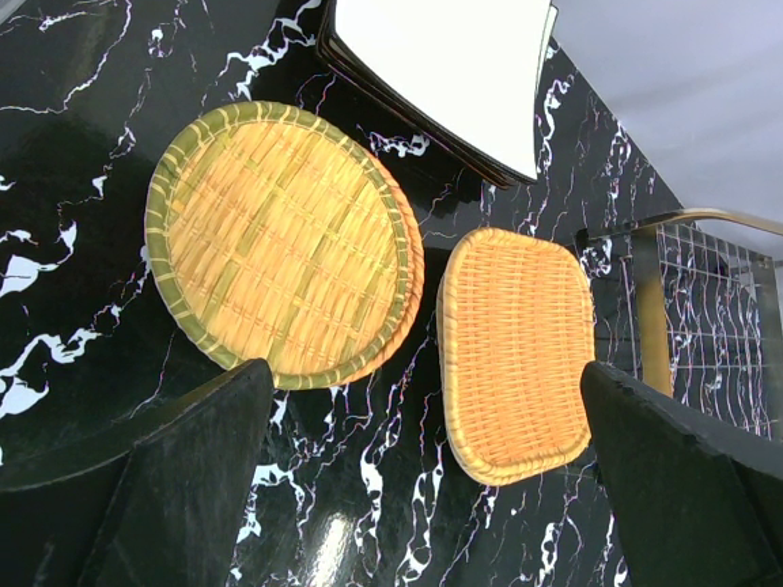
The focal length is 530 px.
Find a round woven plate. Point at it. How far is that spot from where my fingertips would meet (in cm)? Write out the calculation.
Where the fingertips would meet: pixel (430, 368), depth: about 14.9 cm
Round woven plate: pixel (282, 237), depth: about 33.5 cm
Forward = object depth - fingertip depth = 33.5 - 14.9 = 18.6 cm
Right of the fingertips: about -9.6 cm
Down from the fingertips: about -5.9 cm
Total distance = sqrt(forward^2 + right^2 + down^2) = sqrt(18.6^2 + (-9.6)^2 + (-5.9)^2) = 21.7 cm
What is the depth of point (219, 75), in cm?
34.5
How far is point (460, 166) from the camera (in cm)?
48.4
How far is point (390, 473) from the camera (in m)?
0.39
